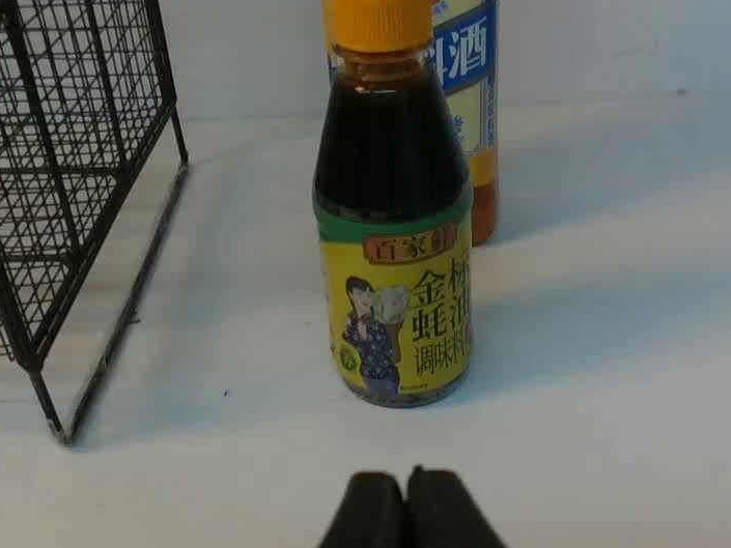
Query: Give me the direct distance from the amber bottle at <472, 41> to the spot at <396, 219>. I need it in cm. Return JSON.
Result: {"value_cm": 11.8}
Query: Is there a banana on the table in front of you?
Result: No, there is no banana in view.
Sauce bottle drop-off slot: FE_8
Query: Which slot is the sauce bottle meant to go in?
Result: The sauce bottle should go in slot FE_8.
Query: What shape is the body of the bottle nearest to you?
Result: It is roughly cylindrical, narrowing towards the neck.
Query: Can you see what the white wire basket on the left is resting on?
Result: The wire basket is black, not white; it's on the pale tabletop.
